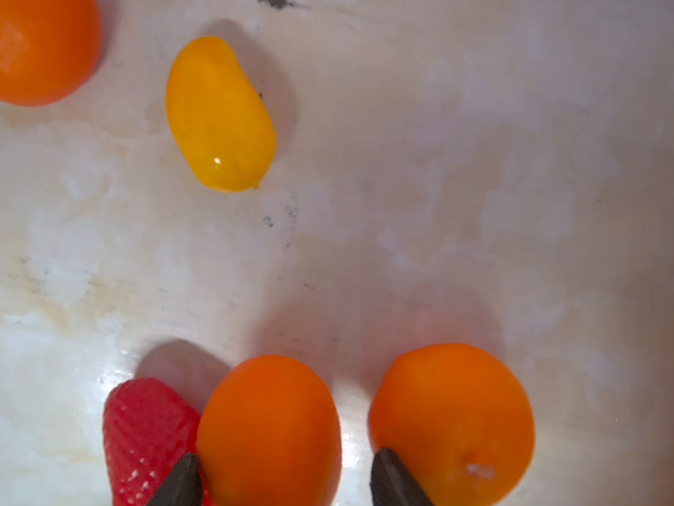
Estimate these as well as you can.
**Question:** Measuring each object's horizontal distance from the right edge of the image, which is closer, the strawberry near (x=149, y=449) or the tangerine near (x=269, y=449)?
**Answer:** the tangerine

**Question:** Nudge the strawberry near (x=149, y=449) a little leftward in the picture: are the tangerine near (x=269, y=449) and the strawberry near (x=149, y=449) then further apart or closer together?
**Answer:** further apart

